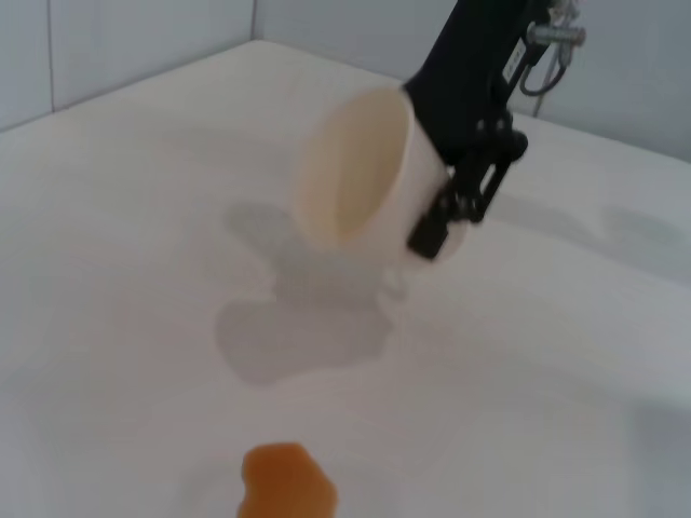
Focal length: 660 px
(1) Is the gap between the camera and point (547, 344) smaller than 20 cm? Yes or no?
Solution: No.
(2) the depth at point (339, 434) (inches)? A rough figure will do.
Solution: 13 in.
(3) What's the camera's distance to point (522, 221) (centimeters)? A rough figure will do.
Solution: 58 cm.
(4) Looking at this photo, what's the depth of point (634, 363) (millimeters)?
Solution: 436 mm.
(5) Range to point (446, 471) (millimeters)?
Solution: 328 mm.
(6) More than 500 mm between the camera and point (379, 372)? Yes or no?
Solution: No.
